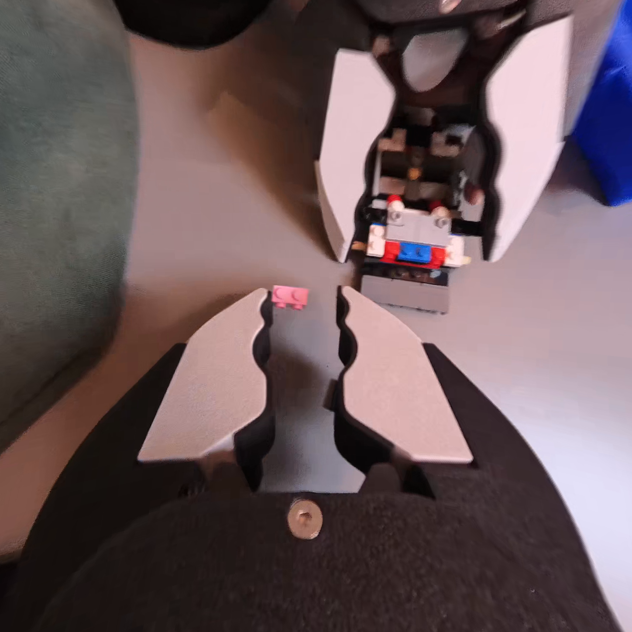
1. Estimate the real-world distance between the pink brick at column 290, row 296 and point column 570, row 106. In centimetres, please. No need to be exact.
approx. 14 centimetres
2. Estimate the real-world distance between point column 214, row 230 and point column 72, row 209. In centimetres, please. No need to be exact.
approx. 7 centimetres
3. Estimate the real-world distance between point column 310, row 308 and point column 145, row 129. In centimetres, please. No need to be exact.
approx. 16 centimetres
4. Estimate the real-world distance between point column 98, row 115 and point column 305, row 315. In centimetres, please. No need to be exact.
approx. 15 centimetres
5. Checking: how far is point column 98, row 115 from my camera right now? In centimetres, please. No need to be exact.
approx. 15 centimetres
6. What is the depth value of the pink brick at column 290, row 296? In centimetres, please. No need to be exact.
approx. 16 centimetres
